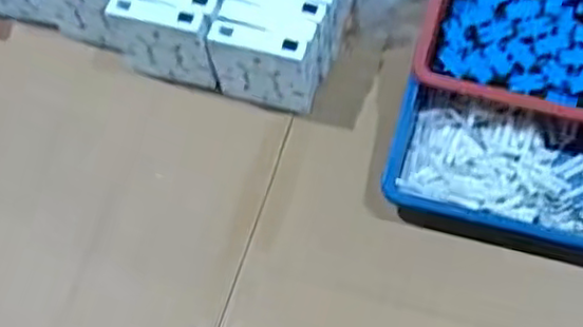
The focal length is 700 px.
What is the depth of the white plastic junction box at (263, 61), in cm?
63.2
